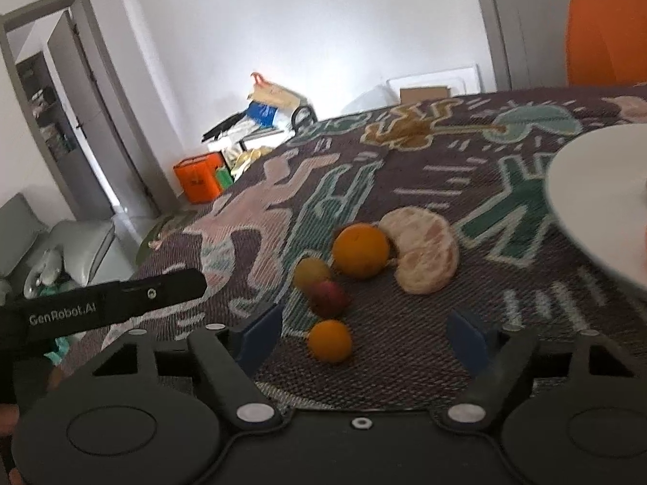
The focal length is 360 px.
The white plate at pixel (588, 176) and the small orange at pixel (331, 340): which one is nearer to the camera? When the white plate at pixel (588, 176) and the small orange at pixel (331, 340) are compared by distance to the camera, the closer is the small orange.
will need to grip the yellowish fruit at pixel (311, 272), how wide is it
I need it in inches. The span of the yellowish fruit at pixel (311, 272) from edge to edge is 1.1 inches.
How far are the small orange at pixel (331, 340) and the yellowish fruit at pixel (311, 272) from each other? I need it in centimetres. A string stretched from the small orange at pixel (331, 340) to the yellowish fruit at pixel (311, 272) would measure 5.8 centimetres.
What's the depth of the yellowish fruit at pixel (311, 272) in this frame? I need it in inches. In this image, the depth of the yellowish fruit at pixel (311, 272) is roughly 9.2 inches.
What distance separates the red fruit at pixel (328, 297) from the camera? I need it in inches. The z-distance from the camera to the red fruit at pixel (328, 297) is 8.6 inches.
